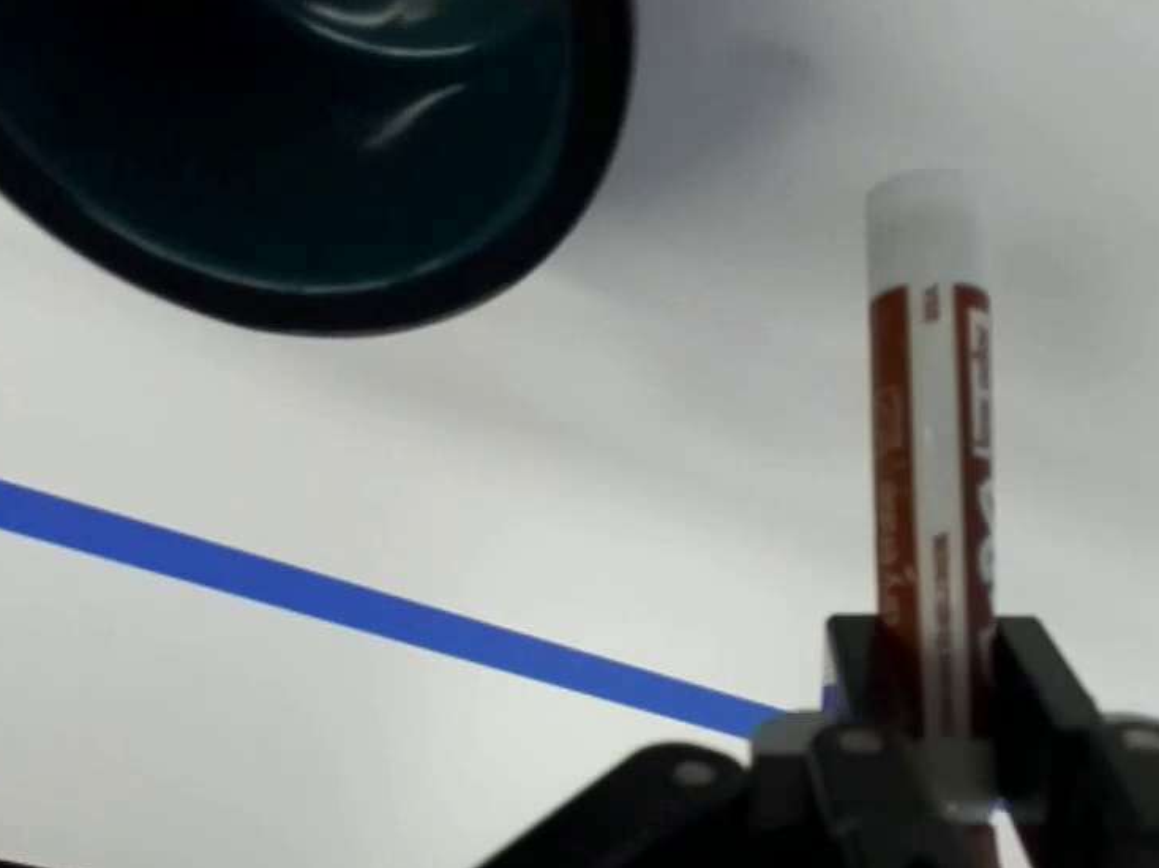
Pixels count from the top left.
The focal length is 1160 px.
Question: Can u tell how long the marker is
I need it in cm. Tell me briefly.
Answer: I make the marker about 8 cm.

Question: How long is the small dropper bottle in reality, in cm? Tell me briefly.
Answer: I'd need a view that shows the small dropper bottle, and this one doesn't.

